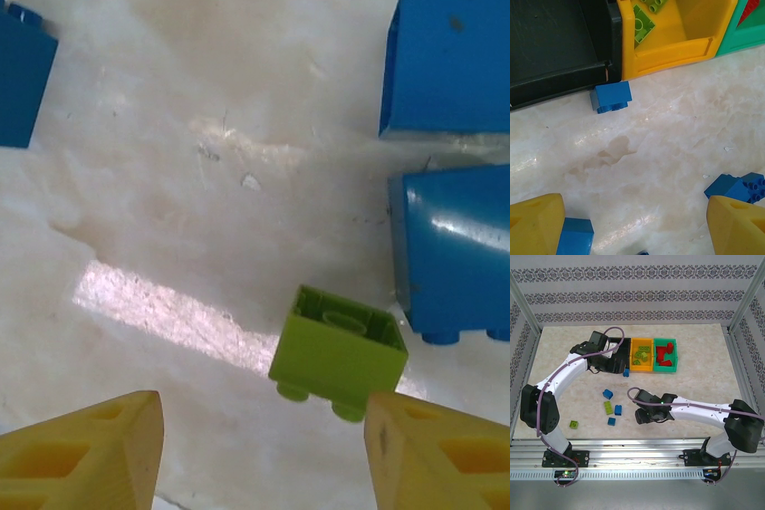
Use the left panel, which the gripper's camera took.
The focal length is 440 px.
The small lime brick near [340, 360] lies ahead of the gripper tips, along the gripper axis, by 0.7 in.
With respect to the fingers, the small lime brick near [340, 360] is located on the right.
